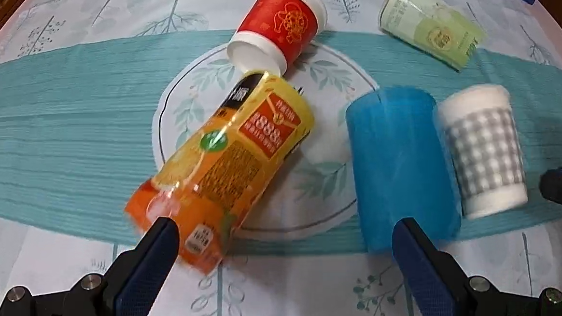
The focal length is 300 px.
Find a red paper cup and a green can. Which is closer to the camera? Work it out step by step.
Red paper cup: pixel (278, 27), depth ≈ 22.4 cm
Green can: pixel (431, 29), depth ≈ 25.2 cm
Compare the depths: 22.4 < 25.2
Closer: red paper cup
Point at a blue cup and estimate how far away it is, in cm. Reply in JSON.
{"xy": [402, 162], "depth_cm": 16.2}
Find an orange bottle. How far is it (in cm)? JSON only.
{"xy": [221, 171], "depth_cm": 15.5}
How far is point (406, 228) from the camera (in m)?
0.100
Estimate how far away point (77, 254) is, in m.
0.177
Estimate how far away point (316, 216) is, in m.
0.201
